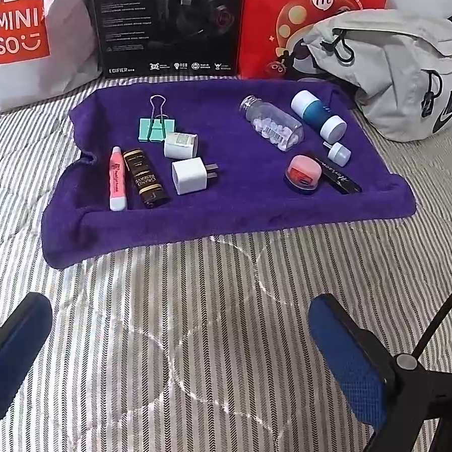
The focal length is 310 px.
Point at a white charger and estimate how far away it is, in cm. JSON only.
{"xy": [189, 176], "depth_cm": 29.4}
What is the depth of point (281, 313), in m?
0.24
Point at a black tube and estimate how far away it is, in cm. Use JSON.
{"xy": [339, 178], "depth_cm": 30.9}
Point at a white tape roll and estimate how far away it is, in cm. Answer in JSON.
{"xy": [180, 145], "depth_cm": 31.9}
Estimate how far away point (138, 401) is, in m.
0.20
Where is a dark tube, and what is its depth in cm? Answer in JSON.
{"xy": [145, 183], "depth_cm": 30.8}
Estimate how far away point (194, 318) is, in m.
0.24
